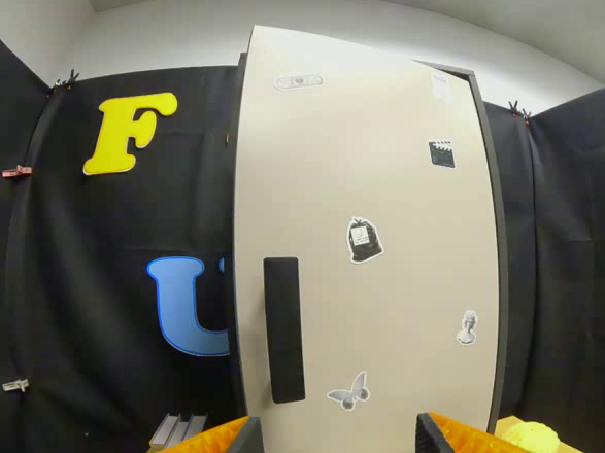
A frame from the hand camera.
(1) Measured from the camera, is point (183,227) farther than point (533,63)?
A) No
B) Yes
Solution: A
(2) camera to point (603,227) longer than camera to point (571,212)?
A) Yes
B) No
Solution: B
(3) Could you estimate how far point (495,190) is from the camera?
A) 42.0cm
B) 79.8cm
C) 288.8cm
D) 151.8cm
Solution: A
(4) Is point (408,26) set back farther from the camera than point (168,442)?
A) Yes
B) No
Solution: A
